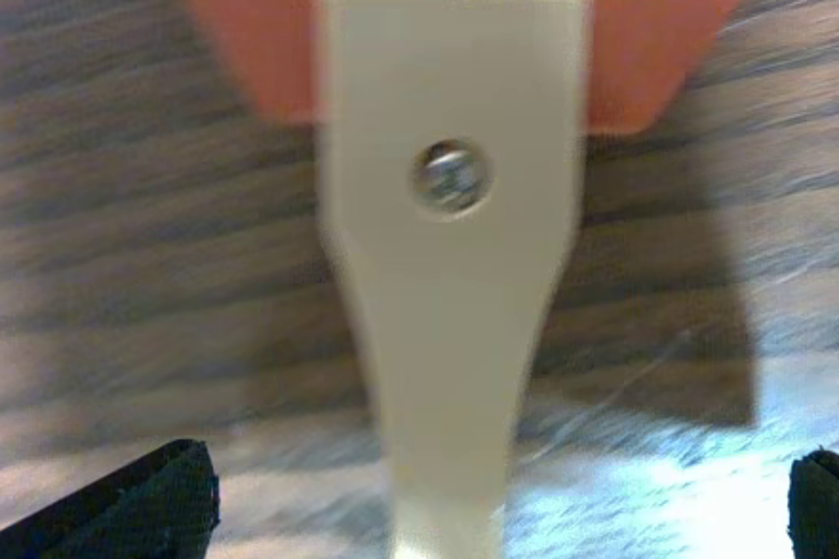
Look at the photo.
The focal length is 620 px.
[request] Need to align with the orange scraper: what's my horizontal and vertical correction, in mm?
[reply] Left: 4 millimeters and up: 63 millimeters.
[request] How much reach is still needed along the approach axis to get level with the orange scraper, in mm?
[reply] About 14 millimeters.
